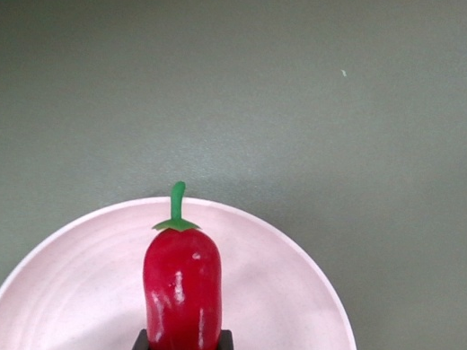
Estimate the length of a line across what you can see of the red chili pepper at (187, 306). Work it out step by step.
True size ≈ 2.9 cm
Endpoints: (145, 306), (221, 306)
Size in pixels = 221 - 145 = 76 px
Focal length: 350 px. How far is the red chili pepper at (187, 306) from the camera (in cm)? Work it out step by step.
Depth = focal length · true size / size in pixels = 350 · 2.9 / 76 = 13.4 cm
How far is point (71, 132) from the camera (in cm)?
19.6
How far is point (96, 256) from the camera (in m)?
0.18
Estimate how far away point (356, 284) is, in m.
0.21
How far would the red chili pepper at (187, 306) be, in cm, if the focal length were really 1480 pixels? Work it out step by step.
Depth = focal length · true size / size in pixels = 1480 · 2.9 / 76 = 56.5 cm
